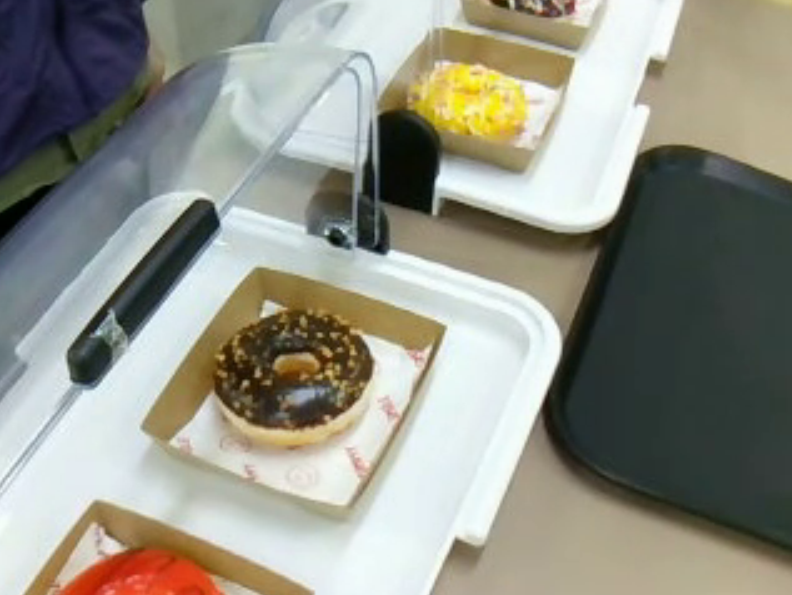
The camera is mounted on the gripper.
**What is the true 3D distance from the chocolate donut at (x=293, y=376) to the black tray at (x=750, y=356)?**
around 311 millimetres

